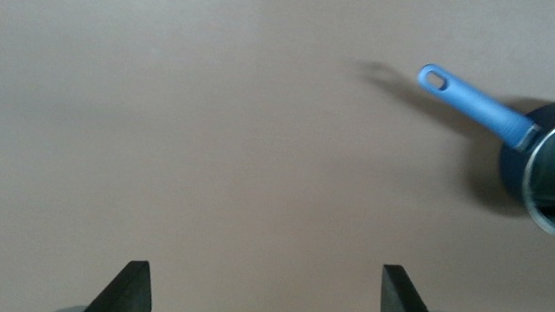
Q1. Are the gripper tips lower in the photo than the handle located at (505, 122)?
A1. yes

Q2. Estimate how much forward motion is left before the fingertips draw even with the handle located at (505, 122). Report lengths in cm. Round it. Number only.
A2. 30

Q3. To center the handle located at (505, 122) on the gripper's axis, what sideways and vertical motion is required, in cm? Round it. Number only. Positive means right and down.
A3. (26, -5)

